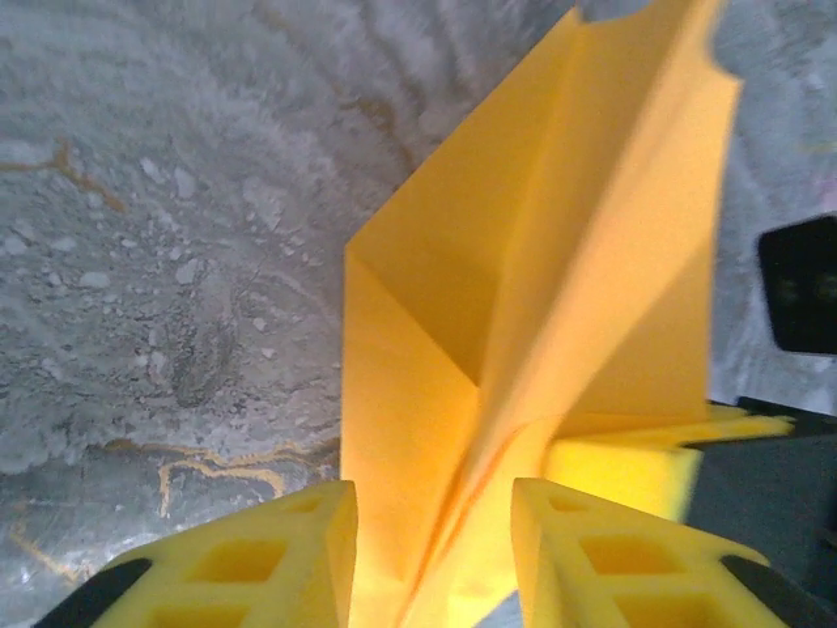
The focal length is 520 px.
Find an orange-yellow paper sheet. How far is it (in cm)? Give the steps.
Pixel: (527, 284)
Edges: (497, 602), (558, 25)
Size in the image = sqrt((558 - 497)^2 + (602 - 25)^2) = 580 px
True size ≈ 16.8 cm
Distance = focal length * true size / size in the image = 520 * 16.8 / 580 = 15.1 cm
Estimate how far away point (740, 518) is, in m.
0.119
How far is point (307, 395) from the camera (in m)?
0.121
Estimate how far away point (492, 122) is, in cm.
13.6
